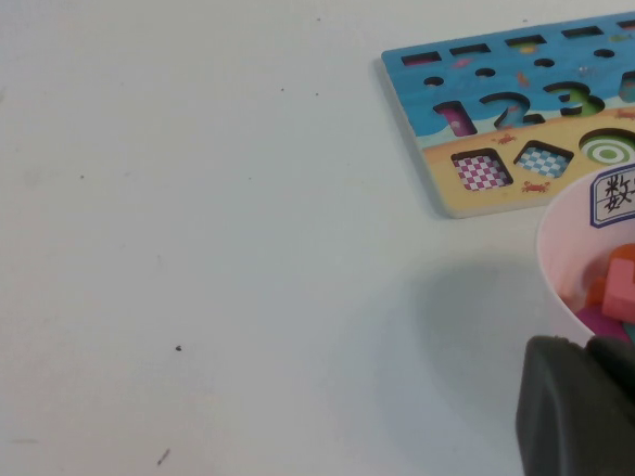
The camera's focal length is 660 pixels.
Query: Locate a pink bowl and estimate the distance from the camera (cm). Answer 'unknown' if you can't see it.
Result: (566, 249), 28.7 cm
Query: Can you tell how far pixel (491, 100) is from the camera?
Result: 43.0 cm.
